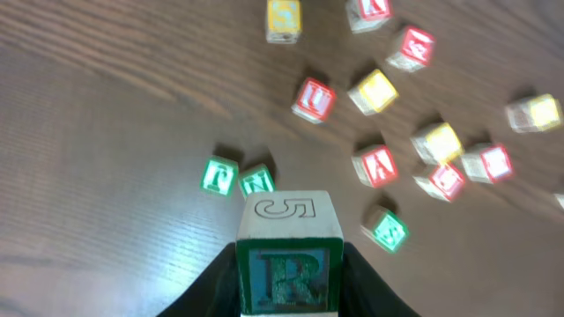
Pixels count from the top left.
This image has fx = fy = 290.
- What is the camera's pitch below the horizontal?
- 82 deg
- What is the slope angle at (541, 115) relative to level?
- 4 deg
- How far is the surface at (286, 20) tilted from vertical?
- 87 deg
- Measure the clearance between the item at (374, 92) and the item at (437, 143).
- 5 cm
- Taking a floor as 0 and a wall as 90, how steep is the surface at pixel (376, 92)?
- 5 deg
